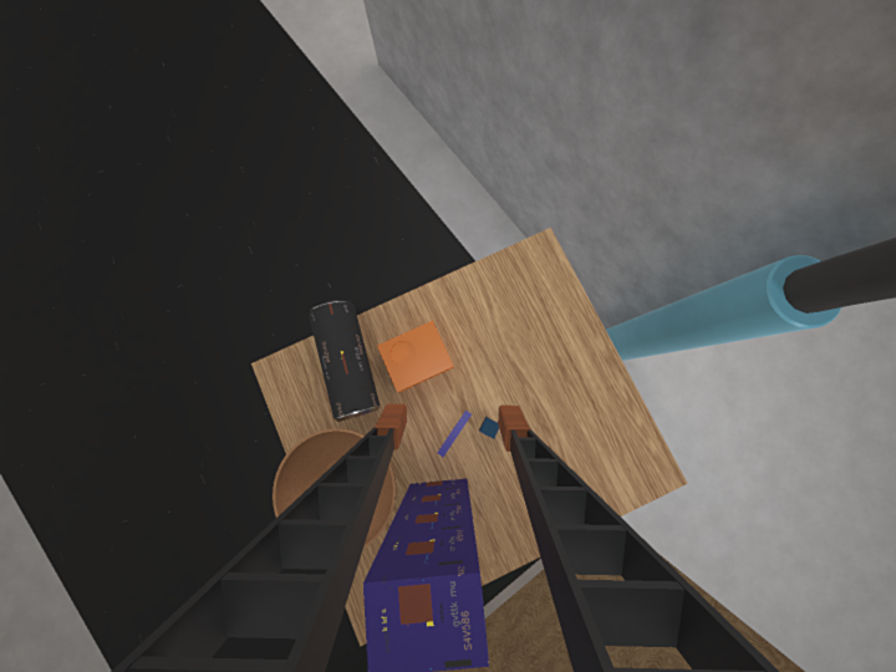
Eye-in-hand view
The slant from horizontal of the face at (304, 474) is 47°.
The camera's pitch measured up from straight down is 8°.
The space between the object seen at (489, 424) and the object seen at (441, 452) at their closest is 1.6cm.
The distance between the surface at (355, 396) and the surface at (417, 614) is 22.9cm.
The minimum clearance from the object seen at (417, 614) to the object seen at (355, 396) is 9.3cm.
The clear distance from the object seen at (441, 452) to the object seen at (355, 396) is 8.6cm.
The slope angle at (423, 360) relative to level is 0°.
